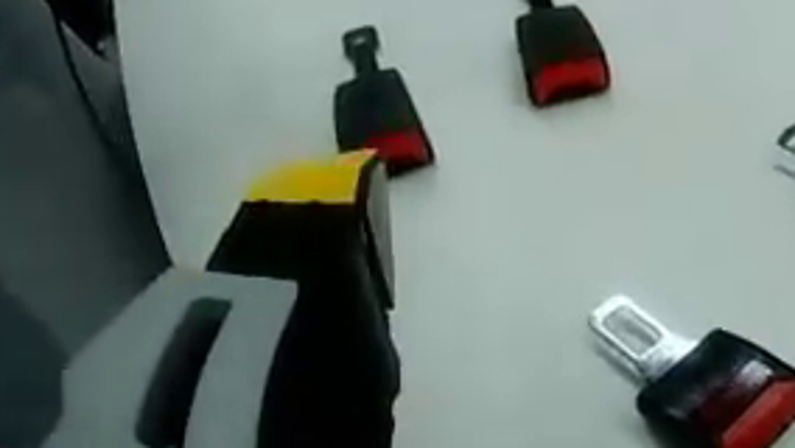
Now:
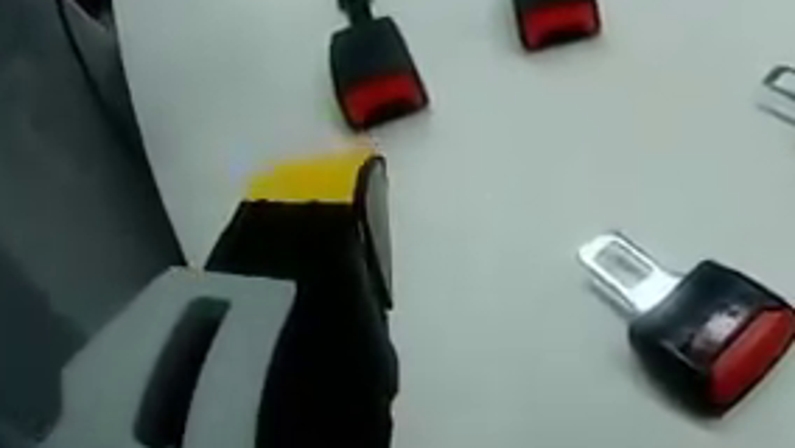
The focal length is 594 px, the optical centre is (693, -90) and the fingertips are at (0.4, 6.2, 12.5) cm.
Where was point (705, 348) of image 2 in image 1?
[714, 417]
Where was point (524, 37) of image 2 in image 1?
[533, 93]
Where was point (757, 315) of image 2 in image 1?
[768, 385]
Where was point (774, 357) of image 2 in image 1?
[784, 424]
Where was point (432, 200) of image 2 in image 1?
[439, 255]
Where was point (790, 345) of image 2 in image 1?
out of view
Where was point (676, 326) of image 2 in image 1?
[685, 393]
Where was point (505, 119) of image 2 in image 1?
[513, 176]
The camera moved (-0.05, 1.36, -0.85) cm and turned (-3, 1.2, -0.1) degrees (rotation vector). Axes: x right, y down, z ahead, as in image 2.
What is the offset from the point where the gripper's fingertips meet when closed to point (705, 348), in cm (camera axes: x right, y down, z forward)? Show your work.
Same point in image 1: (714, 417)
Lens distortion: too large to triangulate
Depth ≈ 17.1 cm
Right of the camera ≈ 0.4 cm
Down from the camera ≈ 15.8 cm
From the fingertips = (right, down, depth) - fingertips = (0.4, 15.8, 17.1) - (0.4, 6.2, 12.5) = (0.0, 9.6, 4.6) cm
Between the fingers? no
